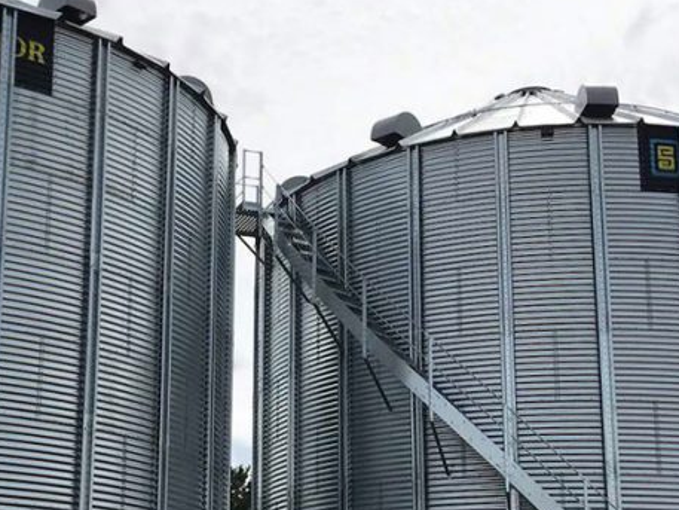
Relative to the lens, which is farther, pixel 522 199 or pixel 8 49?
pixel 522 199

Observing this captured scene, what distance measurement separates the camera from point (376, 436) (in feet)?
92.4

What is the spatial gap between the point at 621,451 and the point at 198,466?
7965 mm

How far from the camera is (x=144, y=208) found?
81.2ft

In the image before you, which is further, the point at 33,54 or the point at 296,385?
the point at 296,385

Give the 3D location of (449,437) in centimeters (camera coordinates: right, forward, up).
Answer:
(215, 2690, -360)

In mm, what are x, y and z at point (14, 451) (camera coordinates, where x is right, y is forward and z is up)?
(-5201, 21335, -3132)

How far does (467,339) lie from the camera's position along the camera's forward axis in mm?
27379

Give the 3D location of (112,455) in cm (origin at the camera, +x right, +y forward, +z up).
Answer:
(-384, 2268, -339)

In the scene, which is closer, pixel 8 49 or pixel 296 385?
pixel 8 49

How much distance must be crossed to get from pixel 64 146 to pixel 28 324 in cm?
340

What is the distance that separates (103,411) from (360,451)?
7.31 meters

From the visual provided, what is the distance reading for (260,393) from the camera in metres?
32.4

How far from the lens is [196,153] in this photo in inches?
1062

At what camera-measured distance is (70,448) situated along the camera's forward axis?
22044 mm

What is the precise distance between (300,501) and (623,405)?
7541 mm

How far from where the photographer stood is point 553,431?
26.2 meters

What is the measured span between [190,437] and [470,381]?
578 cm

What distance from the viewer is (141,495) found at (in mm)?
23110

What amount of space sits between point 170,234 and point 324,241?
620 cm

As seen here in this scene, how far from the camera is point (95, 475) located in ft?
73.2
